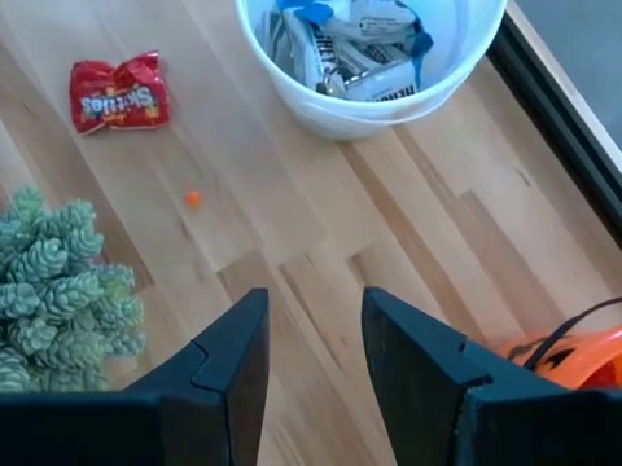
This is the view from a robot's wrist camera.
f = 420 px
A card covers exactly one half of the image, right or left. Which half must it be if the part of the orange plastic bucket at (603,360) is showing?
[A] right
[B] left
[B]
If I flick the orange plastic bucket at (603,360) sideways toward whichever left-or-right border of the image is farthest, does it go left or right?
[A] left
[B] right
[A]
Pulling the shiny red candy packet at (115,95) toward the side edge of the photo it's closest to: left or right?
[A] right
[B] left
[B]
